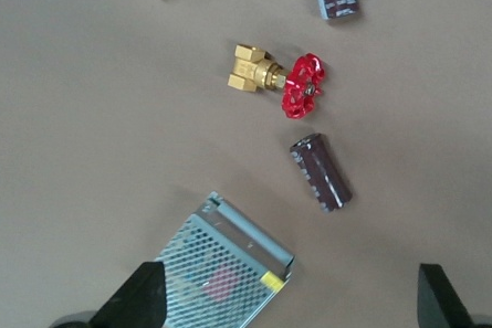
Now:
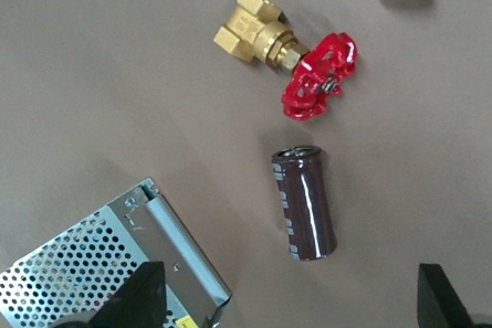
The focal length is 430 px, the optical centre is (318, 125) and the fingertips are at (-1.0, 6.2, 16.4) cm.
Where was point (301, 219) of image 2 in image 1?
[321, 182]
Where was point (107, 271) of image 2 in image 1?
[206, 258]
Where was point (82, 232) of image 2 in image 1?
[181, 237]
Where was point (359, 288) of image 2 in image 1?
[379, 223]
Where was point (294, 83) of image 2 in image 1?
[286, 95]
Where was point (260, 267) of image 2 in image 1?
[307, 230]
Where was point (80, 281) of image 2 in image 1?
[190, 271]
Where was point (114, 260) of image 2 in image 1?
[208, 249]
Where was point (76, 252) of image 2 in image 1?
[182, 252]
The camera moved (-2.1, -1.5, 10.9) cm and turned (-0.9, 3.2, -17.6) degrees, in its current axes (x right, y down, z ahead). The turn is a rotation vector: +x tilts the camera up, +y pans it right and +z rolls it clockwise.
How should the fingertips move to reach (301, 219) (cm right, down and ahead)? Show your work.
Same point in image 1: (321, 182)
Lens distortion: small
Corrected for the turn = (321, 182) rotated by (0.9, -3.2, 17.6) degrees = (281, 170)
Shift in y = 170 - 219 = -49 px
Pixels from centre = 170 - 125 = 45 px
Depth = (focal length × move down - pixels from centre × move ahead) / shift = (430 × (-1.5) - 45 × 10.9) / (-49) = (-645 - 490.5) / (-49) = -1135.5 / (-49) = 23.2 cm
Right of the camera = (x - centre x) × depth / focal length = (301 - 318) × 23.2 / 430 = -0.9 cm
Down from the camera = (y - centre y) × depth / focal length = (219 - 125) × 23.2 / 430 = 5.1 cm
From the fingertips = (right, down, depth) - fingertips = (-0.9, 5.1, 23.2) - (-1.0, 6.2, 16.4) = (0.1, -1.1, 6.8) cm
Between the fingers? no
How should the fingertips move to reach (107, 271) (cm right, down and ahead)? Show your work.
Same point in image 1: (206, 258)
Lens distortion: small
Corrected for the turn = (206, 258) rotated by (0.9, -3.2, 17.6) degrees = (146, 209)
Shift in y = 209 - 271 = -62 px
Pixels from centre = 209 - 125 = 84 px
Depth = (focal length × move down - pixels from centre × move ahead) / shift = (430 × (-1.5) - 84 × 10.9) / (-62) = (-645 - 915.6) / (-62) = -1560.6 / (-62) = 25.2 cm
Right of the camera ≈ -12.5 cm
Down from the camera ≈ 8.7 cm
From the fingertips = (right, down, depth) - fingertips = (-12.5, 8.7, 25.2) - (-1.0, 6.2, 16.4) = (-11.5, 2.5, 8.8) cm
Between the fingers? no
